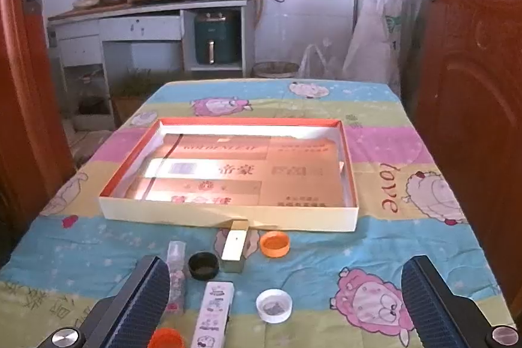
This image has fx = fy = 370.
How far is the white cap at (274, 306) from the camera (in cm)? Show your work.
Real size ≈ 3.2 cm
Edge pixels: (255, 306), (292, 306)
Size in the image = 292 - 255 = 37 px
Distance from the camera = focal length * real size / size in the image = 370 * 3.2 / 37 = 32.0 cm
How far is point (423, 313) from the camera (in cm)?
9.4
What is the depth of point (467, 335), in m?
0.073
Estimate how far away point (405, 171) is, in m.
0.510
